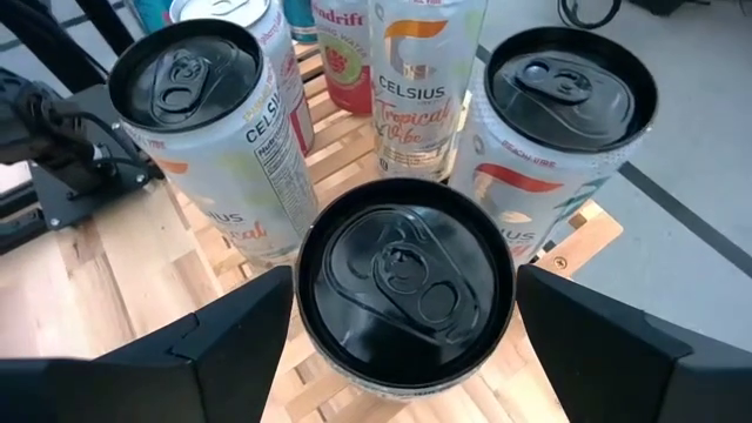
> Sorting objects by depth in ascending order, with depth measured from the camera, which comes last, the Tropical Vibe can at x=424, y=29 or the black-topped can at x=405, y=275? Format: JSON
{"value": "the Tropical Vibe can"}
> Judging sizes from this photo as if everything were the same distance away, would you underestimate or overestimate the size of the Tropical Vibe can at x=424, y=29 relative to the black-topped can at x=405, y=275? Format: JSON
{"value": "underestimate"}
